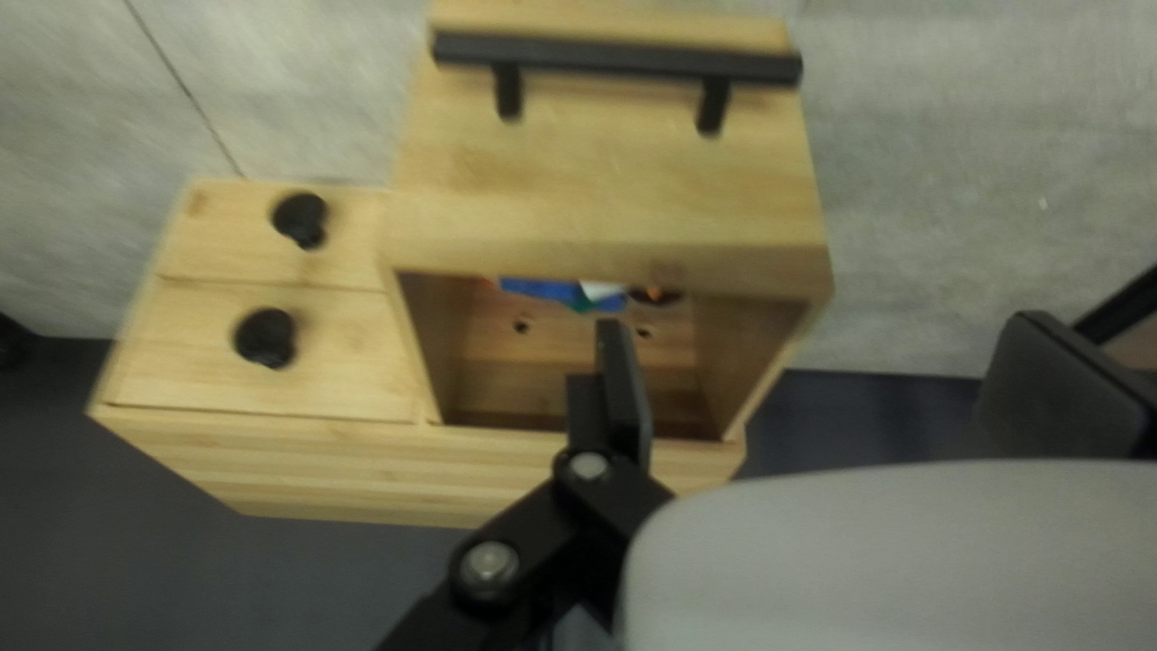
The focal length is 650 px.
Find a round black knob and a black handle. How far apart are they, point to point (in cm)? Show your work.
Round black knob: pixel (299, 213), depth ~ 36.1 cm
Black handle: pixel (263, 335), depth ~ 32.6 cm
Difference across the image ~ 6.7 cm
Depth difference = 36.1 - 32.6 = 3.5 cm
Straight-line distance = sqrt(difference across the image**2 + depth difference**2) = sqrt(6.7**2 + 3.5**2) = 7.6 cm
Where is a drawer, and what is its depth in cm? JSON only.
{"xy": [178, 367], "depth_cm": 33.9}
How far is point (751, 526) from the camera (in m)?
0.077
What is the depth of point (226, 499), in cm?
45.2
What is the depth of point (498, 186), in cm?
23.7
